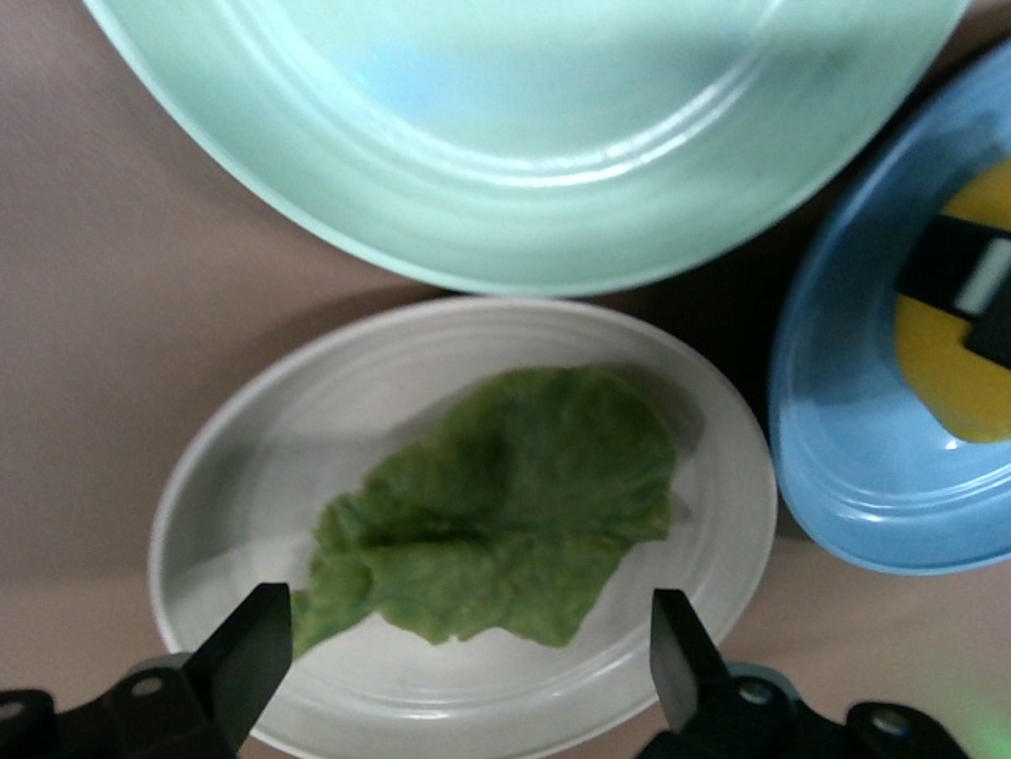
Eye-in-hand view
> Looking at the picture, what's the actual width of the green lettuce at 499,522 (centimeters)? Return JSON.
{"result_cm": 11.7}
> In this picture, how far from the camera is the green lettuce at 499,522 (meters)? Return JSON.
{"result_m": 0.200}
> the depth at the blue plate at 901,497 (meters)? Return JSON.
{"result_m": 0.239}
